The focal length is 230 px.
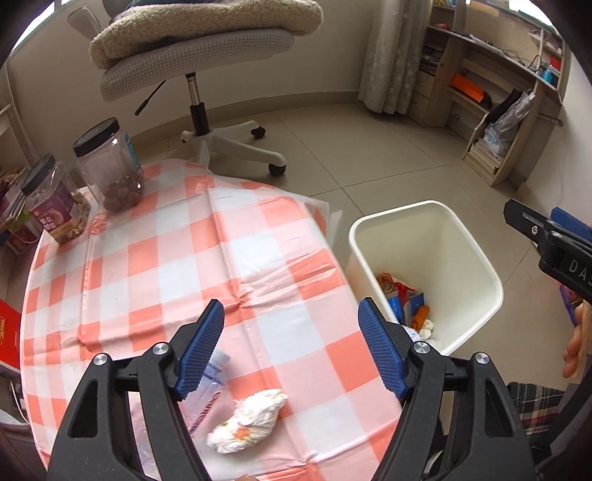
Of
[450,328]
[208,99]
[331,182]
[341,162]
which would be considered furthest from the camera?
[208,99]

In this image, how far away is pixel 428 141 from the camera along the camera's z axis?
3.424 ft

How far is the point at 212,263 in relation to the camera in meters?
0.279

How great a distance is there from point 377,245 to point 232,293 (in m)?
0.251

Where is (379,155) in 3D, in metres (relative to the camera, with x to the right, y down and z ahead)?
(0.391, -0.396, 0.902)

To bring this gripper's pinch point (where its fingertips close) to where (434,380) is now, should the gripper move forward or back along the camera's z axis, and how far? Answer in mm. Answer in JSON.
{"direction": "back", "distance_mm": 78}

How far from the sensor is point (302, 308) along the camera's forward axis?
0.247 m

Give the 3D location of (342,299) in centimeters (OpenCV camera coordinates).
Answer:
(5.8, 6.2, 25.3)

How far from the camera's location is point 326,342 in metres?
0.224

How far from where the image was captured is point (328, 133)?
0.998 meters

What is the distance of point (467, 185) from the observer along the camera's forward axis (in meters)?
0.826

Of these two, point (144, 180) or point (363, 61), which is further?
point (363, 61)

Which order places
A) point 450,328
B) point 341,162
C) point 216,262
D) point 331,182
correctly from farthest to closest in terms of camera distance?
point 341,162 → point 331,182 → point 450,328 → point 216,262

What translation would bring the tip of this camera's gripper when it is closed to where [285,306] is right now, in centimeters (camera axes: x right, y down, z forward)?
(-0.6, 3.4, 11.7)

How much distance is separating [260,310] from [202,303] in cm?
6.9

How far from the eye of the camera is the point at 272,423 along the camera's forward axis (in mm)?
159

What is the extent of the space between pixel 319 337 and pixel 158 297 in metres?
0.203

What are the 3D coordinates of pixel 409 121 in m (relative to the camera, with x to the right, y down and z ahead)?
(0.766, -0.804, 1.183)

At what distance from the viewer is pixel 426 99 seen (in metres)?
1.011

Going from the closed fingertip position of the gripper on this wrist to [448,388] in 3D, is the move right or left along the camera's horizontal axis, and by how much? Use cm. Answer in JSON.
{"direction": "right", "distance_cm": 5.8}

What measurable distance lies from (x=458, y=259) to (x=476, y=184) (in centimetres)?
87.9

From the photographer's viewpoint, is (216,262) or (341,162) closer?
(216,262)

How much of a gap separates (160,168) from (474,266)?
63.8 centimetres

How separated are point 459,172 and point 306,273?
3.643 feet

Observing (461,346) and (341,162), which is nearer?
(461,346)

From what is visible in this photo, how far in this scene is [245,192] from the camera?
0.354 metres

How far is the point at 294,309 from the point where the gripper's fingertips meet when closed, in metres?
0.122
